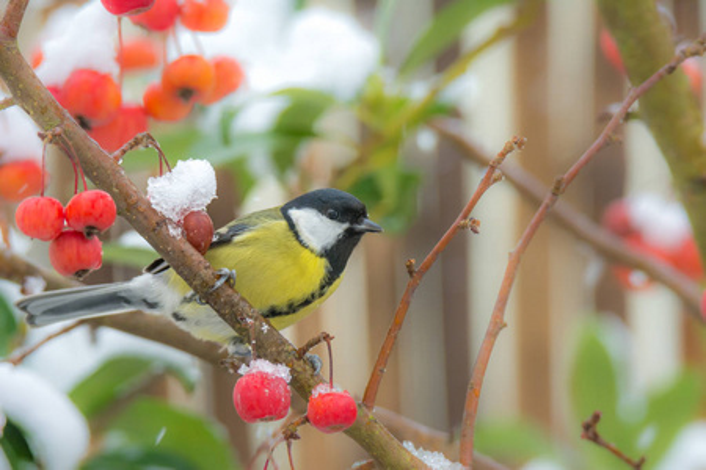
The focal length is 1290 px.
width across the red crabapple located at x=91, y=212 - 1.9cm.
the thin twig located at x=425, y=267 longest visible dimension - 11.5cm.
sensor-to-red crabapple located at x=91, y=212 distance - 48.8cm.
